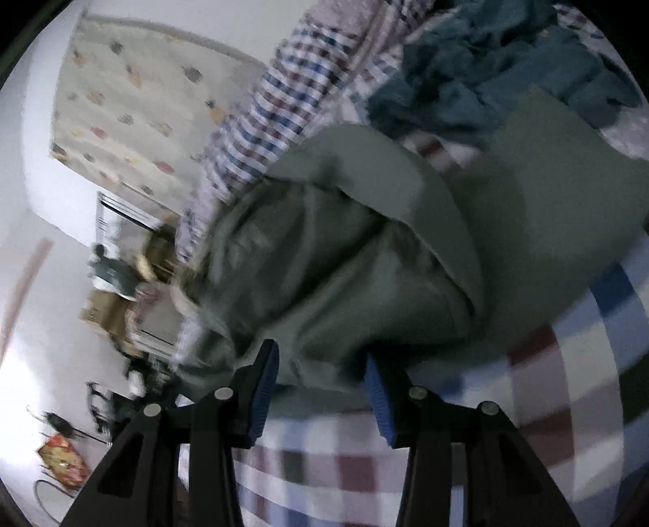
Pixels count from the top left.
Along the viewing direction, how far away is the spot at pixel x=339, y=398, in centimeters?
The camera is 14.0 centimeters from the spot at pixel x=339, y=398.
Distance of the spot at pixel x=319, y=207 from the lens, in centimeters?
Depth: 20.1 centimeters.
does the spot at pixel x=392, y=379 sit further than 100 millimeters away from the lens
No.
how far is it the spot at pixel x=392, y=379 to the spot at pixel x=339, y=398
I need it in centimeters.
Straight line: 6.6 centimeters.
